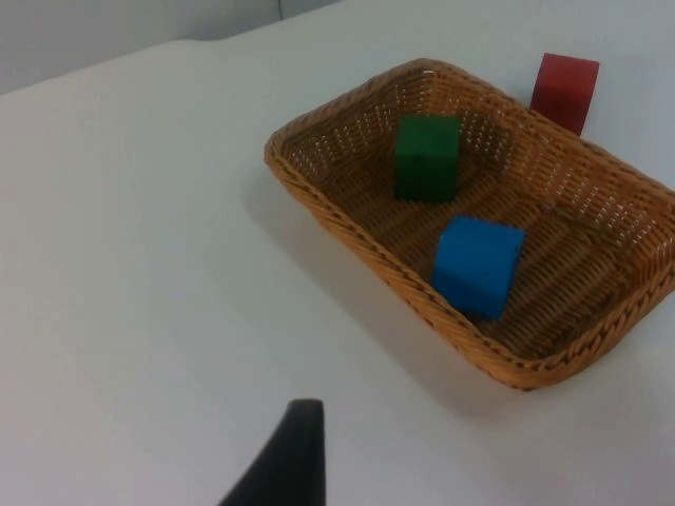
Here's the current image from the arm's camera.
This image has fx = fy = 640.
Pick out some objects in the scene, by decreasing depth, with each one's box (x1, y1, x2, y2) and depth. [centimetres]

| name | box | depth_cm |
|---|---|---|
| red cube | [531, 53, 599, 135] | 56.5 |
| green cube | [394, 116, 460, 202] | 49.9 |
| brown wicker basket | [265, 59, 675, 390] | 49.2 |
| blue cube | [431, 216, 525, 319] | 42.2 |

